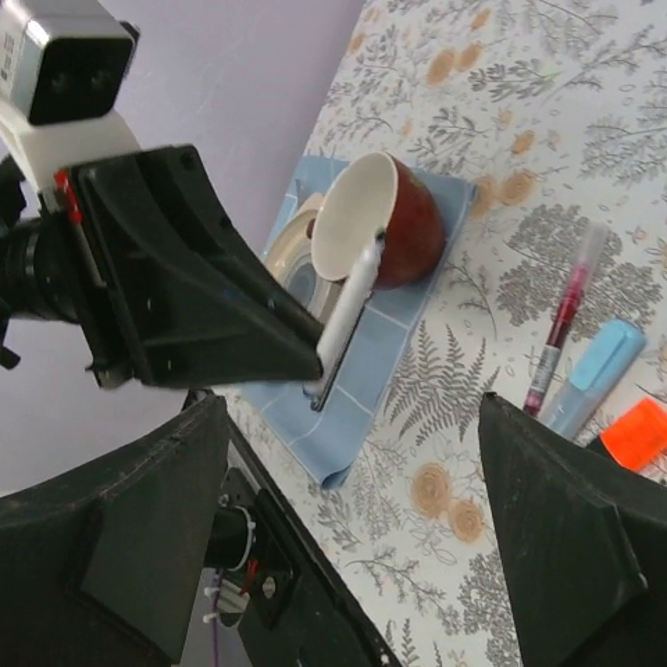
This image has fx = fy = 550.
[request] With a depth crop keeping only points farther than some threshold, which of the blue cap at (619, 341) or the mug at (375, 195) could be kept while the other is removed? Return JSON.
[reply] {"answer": "the mug"}
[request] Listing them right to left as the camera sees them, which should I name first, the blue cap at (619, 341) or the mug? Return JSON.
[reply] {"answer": "the blue cap"}
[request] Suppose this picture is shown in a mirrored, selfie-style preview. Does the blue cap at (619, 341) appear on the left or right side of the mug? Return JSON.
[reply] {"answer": "left"}
